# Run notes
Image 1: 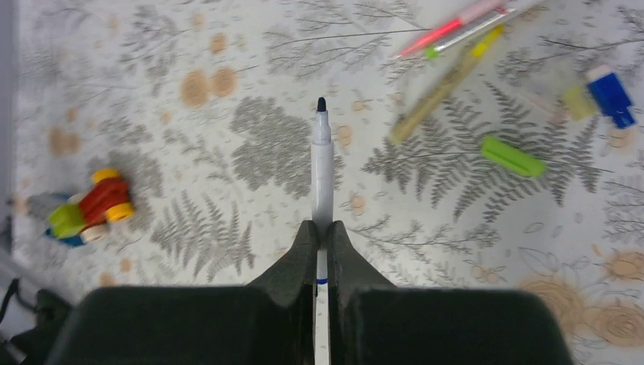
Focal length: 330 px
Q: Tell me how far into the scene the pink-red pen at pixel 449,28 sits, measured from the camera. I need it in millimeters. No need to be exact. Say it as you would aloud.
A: Two hundred thirty millimetres.
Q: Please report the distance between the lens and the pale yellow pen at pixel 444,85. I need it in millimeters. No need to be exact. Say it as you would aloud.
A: Two hundred thirty-five millimetres.
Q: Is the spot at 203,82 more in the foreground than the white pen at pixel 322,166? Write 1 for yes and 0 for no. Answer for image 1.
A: 0
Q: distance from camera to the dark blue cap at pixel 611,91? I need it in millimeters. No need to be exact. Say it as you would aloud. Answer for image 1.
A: One hundred ninety-one millimetres.
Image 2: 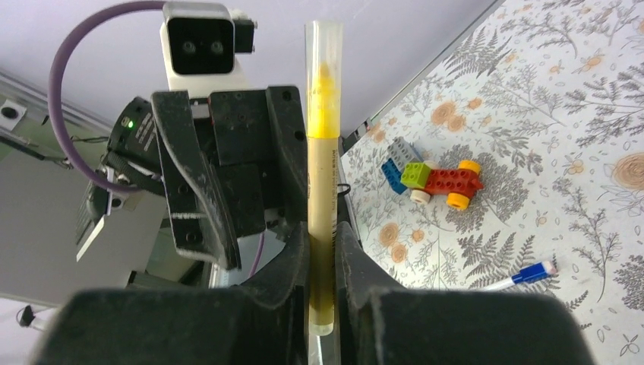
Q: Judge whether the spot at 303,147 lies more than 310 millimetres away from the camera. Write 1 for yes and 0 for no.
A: 0
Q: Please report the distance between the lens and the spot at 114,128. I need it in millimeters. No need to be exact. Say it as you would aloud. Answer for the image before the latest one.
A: Four hundred eight millimetres.
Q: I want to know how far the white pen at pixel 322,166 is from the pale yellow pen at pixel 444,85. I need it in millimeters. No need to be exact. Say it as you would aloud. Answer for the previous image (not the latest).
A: One hundred fifty-two millimetres.
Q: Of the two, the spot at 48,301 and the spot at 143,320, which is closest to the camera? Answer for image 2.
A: The spot at 143,320.
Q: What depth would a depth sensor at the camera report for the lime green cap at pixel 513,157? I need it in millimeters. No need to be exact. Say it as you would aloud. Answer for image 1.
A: Two hundred seventeen millimetres.
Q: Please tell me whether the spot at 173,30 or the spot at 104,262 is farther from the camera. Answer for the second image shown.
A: The spot at 104,262.
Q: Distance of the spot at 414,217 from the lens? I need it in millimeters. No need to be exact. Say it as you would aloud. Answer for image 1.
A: Two hundred fifty-eight millimetres.
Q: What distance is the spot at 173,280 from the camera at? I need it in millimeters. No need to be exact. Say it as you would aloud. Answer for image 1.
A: Three hundred eighty-seven millimetres.
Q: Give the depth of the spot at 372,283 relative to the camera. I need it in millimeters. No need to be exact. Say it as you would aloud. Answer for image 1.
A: Seventy-eight millimetres.
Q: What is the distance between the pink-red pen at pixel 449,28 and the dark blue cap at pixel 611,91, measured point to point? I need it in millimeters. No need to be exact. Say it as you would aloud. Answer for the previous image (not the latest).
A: One hundred five millimetres.
